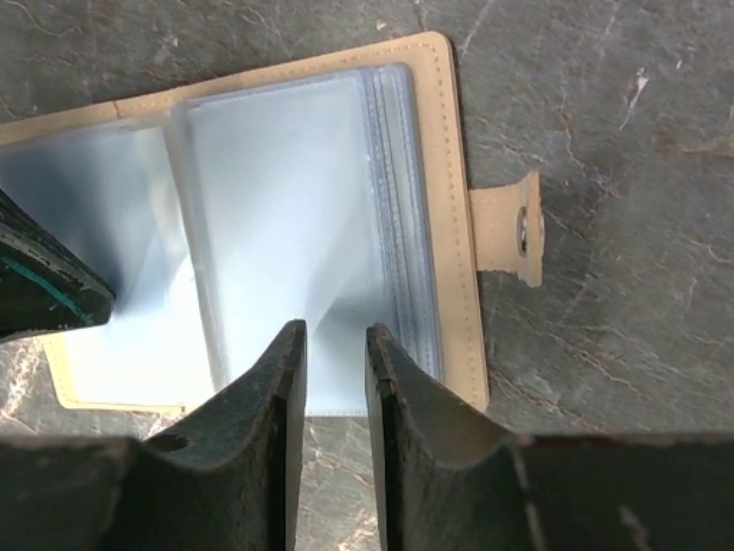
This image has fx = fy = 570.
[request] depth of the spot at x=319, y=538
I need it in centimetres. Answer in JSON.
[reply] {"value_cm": 19.0}
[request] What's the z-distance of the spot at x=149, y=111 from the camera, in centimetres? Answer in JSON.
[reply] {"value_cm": 16.8}
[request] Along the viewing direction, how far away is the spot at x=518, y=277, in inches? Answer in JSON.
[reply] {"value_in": 6.0}
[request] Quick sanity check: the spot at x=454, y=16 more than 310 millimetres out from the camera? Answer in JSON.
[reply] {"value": false}
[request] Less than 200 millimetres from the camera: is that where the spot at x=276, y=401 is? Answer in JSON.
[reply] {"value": true}
